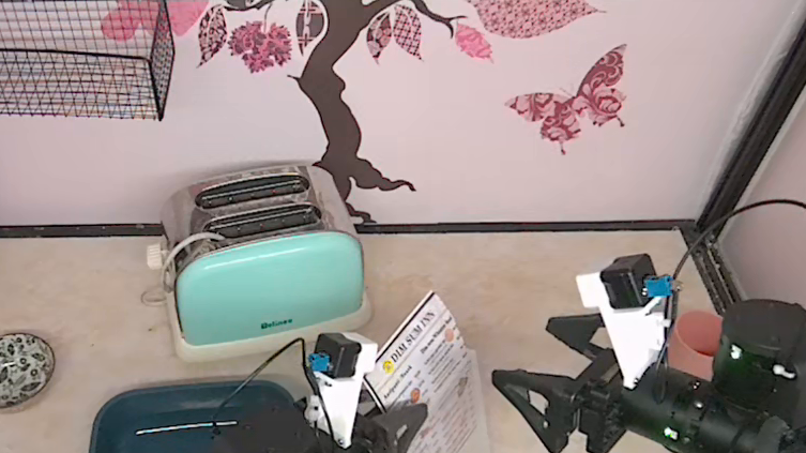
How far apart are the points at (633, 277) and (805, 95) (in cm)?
73.5
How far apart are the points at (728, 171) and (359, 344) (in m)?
0.843
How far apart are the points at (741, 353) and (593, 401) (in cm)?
10.7
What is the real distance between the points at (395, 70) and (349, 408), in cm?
59.9
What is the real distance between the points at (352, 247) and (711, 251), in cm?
65.9
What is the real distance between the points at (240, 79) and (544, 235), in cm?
53.5
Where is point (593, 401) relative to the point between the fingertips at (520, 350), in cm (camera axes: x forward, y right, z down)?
-9.7, 2.7, 3.0
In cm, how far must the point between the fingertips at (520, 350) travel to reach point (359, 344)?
14.0
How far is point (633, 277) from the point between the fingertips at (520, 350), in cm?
14.4
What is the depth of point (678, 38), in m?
1.062
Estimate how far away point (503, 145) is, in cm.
118.0
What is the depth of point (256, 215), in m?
1.003
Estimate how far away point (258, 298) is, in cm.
98.9
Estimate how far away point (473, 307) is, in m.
1.136
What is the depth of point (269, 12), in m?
1.008
